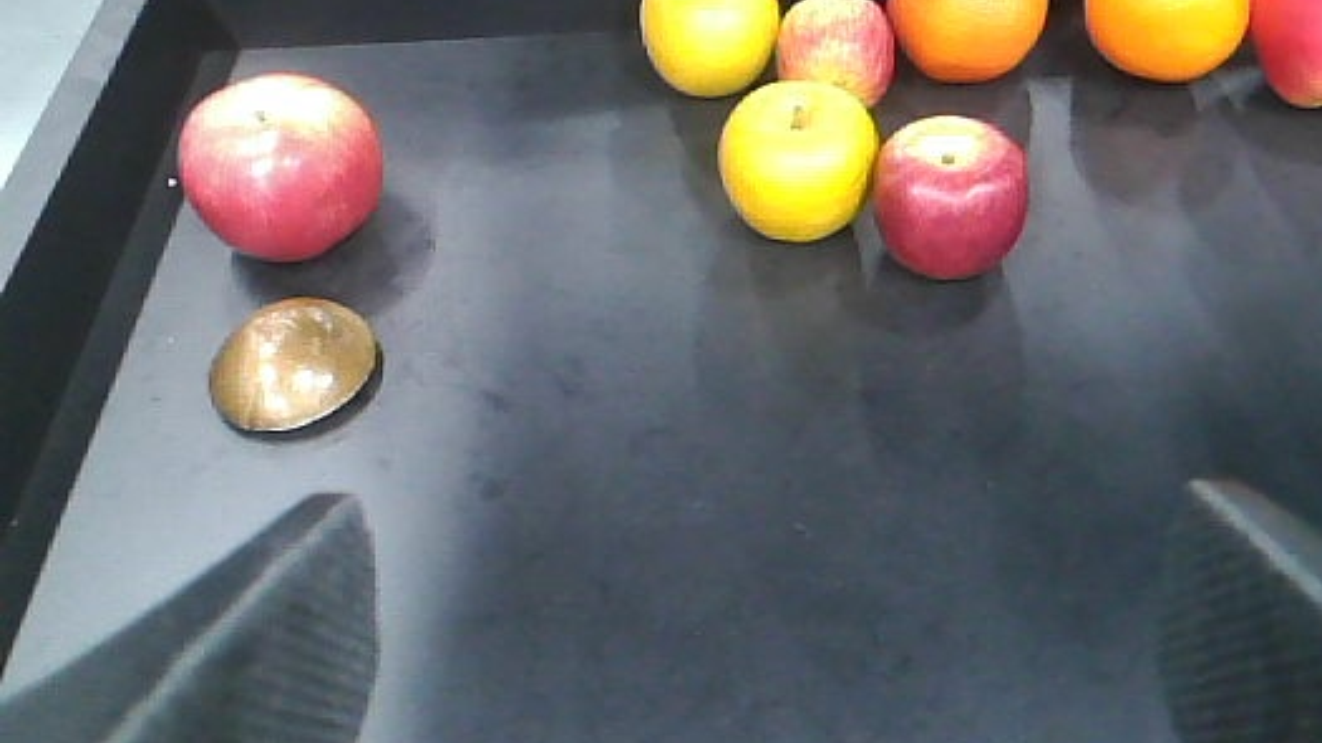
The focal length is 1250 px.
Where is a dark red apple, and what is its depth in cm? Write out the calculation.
Position in the image: (948, 175)
Opposite edges: (950, 117), (950, 278)
Apparent span = 278 − 117 = 161 px
Physical span ≈ 8.0 cm
Depth = focal length × physical span / apparent span = 1250 × 8.0 / 161 = 62.1 cm
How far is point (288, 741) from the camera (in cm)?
10.0
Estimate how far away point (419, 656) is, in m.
0.484
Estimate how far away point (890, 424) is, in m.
0.564
